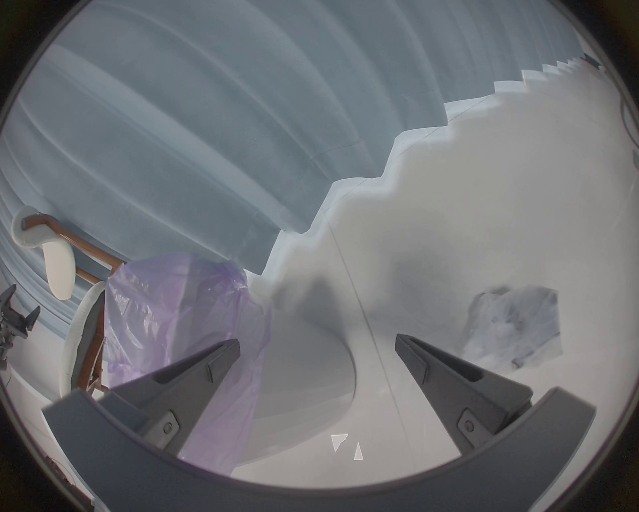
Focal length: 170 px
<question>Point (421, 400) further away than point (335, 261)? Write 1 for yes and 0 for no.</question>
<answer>0</answer>
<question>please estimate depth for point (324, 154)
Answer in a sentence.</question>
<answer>The camera is separated from point (324, 154) by 35.3 centimeters.</answer>
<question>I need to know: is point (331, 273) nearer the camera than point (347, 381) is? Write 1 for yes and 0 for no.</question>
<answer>0</answer>
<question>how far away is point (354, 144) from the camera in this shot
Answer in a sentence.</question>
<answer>The depth of point (354, 144) is 29.0 centimeters.</answer>
